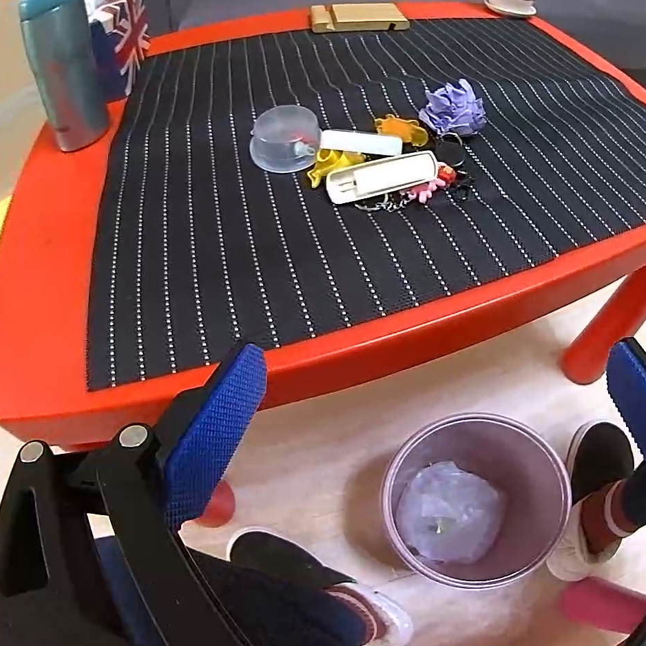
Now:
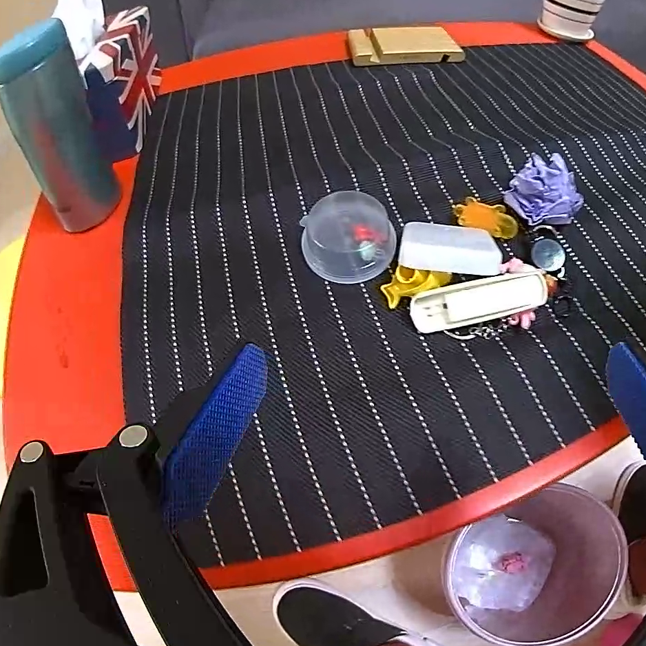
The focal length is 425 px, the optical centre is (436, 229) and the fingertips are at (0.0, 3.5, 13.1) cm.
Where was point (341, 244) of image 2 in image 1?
[279, 139]
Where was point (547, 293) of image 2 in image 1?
[439, 172]
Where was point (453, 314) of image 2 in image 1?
[361, 188]
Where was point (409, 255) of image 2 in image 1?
[327, 140]
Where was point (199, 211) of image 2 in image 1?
[172, 130]
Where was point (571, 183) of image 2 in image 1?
[477, 103]
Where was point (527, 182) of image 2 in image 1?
[436, 100]
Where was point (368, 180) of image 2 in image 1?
[309, 105]
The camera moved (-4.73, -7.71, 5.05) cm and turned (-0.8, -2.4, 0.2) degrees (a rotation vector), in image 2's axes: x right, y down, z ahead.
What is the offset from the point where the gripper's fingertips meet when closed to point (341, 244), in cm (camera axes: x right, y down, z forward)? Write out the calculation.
Match in image 1: (279, 139)
Lens distortion: too large to triangulate
Estimated depth ≈ 24.0 cm
Right of the camera = (x - centre x) × depth / focal length = (341 - 436) × 24.0 / 425 = -5.4 cm
Down from the camera = (y - centre y) × depth / focal length = (244 - 229) × 24.0 / 425 = 0.8 cm
Offset = (right, down, depth) - fingertips = (-5.4, 0.8, 24.0) - (0.0, 3.5, 13.1) = (-5.4, -2.7, 10.9) cm
If I closed now, would that point be between the fingertips? no
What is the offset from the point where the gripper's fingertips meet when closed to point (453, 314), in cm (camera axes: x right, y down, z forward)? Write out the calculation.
Match in image 1: (361, 188)
Lens distortion: small
Corrected for the turn = (361, 188) rotated by (0.8, 2.4, -0.2) degrees = (379, 183)
Disparity in y = 183 - 314 = -131 px
Pixels from centre = 183 - 229 = -46 px
Depth = (focal length × move down - pixels from centre × move ahead) / disparity = (425 × (-7.71) - (-46) × 5.05) / (-131) = (-3276.75 - (-232.3)) / (-131) = -3044.45 / (-131) = 23.2 cm
Right of the camera = (x - centre x) × depth / focal length = (453 - 436) × 23.2 / 425 = 0.9 cm
Down from the camera = (y - centre y) × depth / focal length = (314 - 229) × 23.2 / 425 = 4.6 cm
Offset = (right, down, depth) - fingertips = (0.9, 4.6, 23.2) - (0.0, 3.5, 13.1) = (0.9, 1.1, 10.1) cm
If I closed now, would that point be between the fingertips? no
